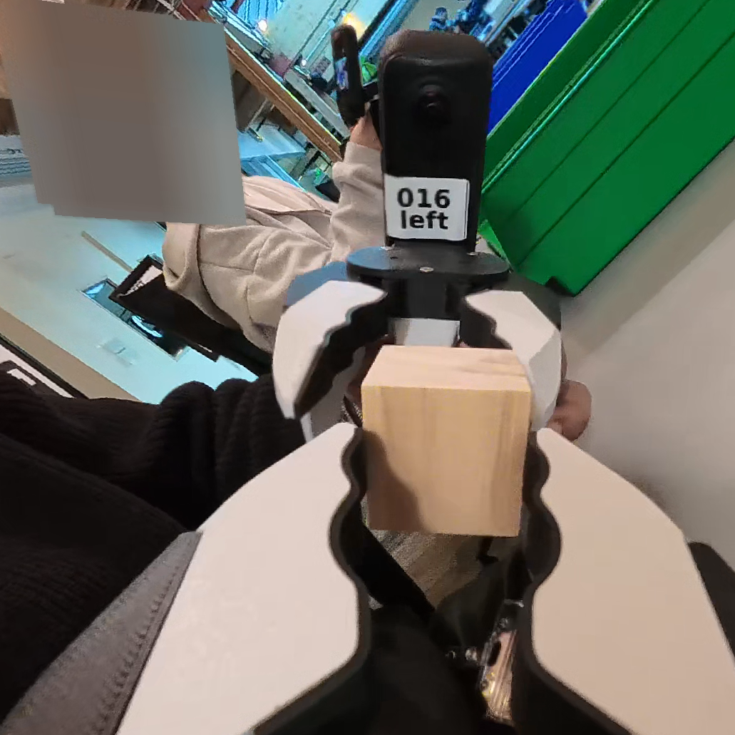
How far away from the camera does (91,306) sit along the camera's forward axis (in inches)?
194.50

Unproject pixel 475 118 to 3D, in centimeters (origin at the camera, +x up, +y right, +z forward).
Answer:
(9.8, 4.7, 25.1)

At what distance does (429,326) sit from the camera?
26.8cm

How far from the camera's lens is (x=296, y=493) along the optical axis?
104 millimetres

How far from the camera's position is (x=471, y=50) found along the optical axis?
24.0 centimetres

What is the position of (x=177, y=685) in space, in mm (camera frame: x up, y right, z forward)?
(-39, -23, 68)

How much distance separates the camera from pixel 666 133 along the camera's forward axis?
0.38m

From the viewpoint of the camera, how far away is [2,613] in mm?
266

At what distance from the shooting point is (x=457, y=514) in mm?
136

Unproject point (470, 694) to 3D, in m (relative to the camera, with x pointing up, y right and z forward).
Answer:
(-0.166, 0.052, 0.262)

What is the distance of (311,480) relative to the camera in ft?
0.35

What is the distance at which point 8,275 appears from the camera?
451.7 cm

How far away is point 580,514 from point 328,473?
4.7 centimetres
